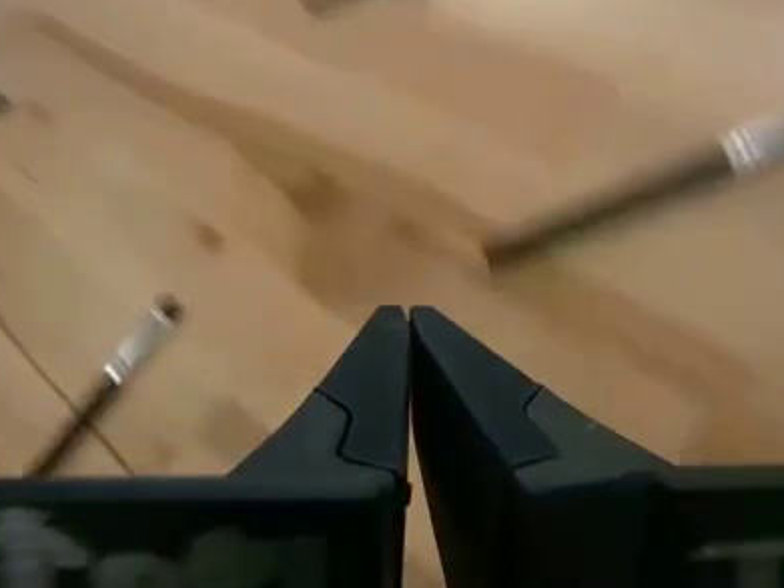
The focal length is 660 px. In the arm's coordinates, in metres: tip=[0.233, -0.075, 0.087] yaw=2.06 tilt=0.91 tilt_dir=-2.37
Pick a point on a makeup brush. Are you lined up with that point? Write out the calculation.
Makeup brush: at (762, 143)
Spot straight below the gripper: (507, 443)
Offset right in the image ≈ 0.092 m
Offset up in the image ≈ 0.087 m
Image right, in the arm's axes = (cos(yaw), sin(yaw)) = (cos(2.06), sin(2.06)) = (-0.470, 0.883)
Image up, in the arm's axes = (-sin(yaw), cos(yaw)) = (-0.883, -0.470)
Move = offset right · image right + offset up · image up = 0.092 · (-0.470, 0.883) + 0.087 · (-0.883, -0.470) = (-0.120, 0.040) m
Goal = tip + move = (0.233, -0.075) + (-0.120, 0.040) = (0.113, -0.035) m
Length of the move = √((-0.120)² + 0.040²) = 0.126 m
Lined up (within 0.02 m)? 0.126 ≥ 0.02, so no
